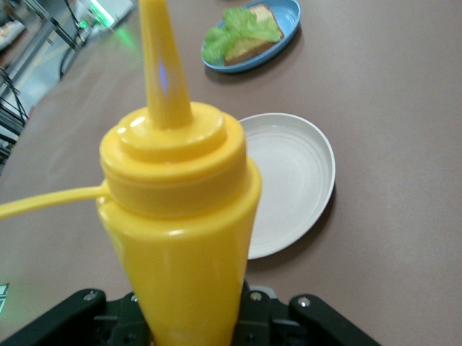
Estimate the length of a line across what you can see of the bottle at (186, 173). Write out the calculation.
True size ≈ 3.9 cm
Edge pixels: (103, 169), (260, 178)
Apparent size = √((260 - 103)² + (178 - 169)²) = 157 px
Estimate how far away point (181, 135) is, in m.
0.064
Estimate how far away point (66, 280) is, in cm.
41.8
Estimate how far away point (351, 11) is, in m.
0.458
